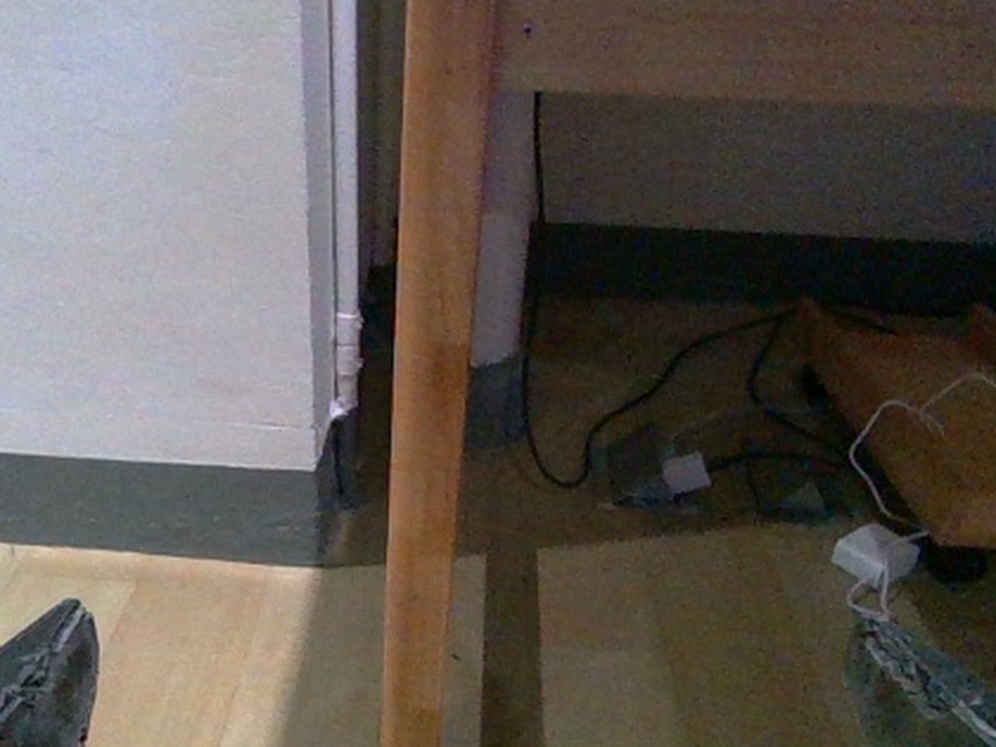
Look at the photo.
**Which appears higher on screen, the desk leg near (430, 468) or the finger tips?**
the desk leg near (430, 468)

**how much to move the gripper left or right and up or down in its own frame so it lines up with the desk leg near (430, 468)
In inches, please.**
right: 0.6 inches and down: 7.5 inches

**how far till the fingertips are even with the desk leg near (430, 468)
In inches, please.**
~13.8 inches

